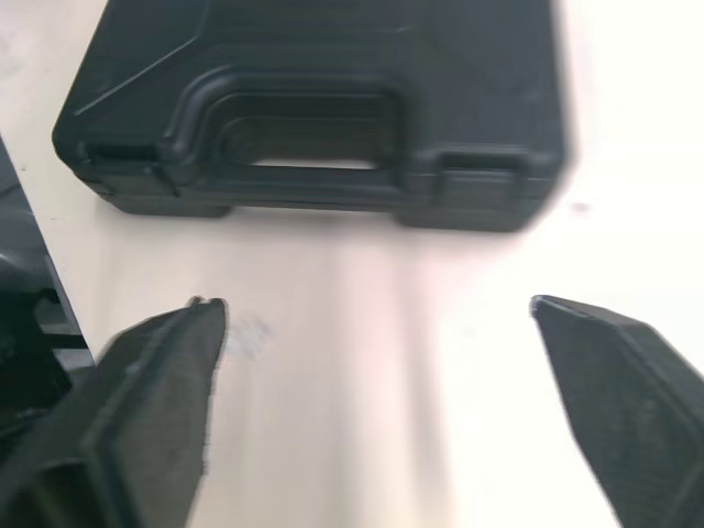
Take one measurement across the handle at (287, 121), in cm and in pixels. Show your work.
Physical size ≈ 5.4 cm
Opposite edges: (286, 201), (288, 78)
Size in pixels = √((288 − 286)² + (201 − 78)²) = 123 px
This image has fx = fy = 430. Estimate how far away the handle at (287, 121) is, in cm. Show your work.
Distance from the camera = focal length × physical size ÷ size in pixels = 430 × 5.4 ÷ 123 = 18.9 cm
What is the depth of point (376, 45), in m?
0.187
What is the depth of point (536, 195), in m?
0.178
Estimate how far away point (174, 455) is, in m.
0.067
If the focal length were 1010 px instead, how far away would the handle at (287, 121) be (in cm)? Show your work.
Distance from the camera = focal length × physical size ÷ size in pixels = 1010 × 5.4 ÷ 123 = 44.3 cm
